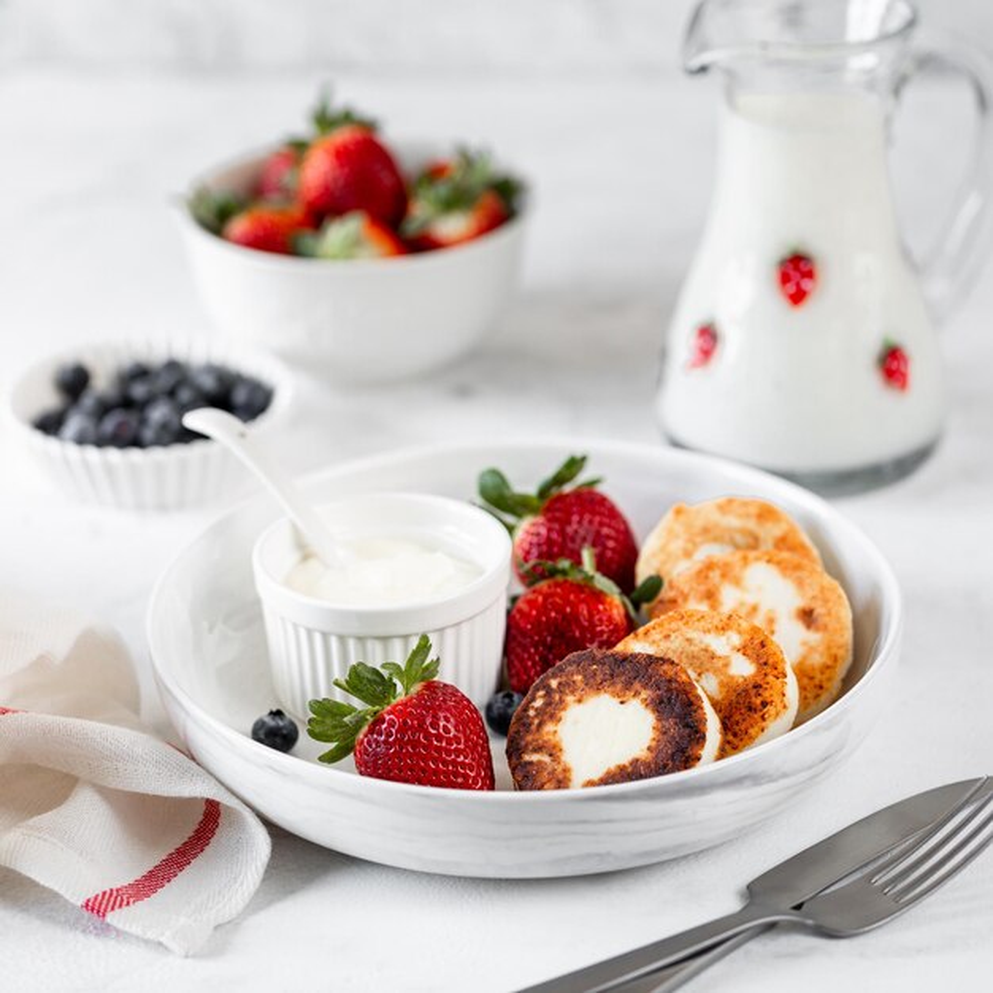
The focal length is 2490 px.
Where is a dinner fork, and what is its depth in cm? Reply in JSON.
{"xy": [820, 909], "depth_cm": 66.4}
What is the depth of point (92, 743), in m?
0.711
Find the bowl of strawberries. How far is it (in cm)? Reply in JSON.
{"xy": [357, 249], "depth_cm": 97.3}
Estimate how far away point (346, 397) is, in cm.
100.2
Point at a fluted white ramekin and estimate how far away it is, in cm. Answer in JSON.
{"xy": [138, 465], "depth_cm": 89.8}
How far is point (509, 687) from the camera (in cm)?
77.4
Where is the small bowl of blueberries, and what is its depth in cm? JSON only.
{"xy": [141, 421], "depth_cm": 93.1}
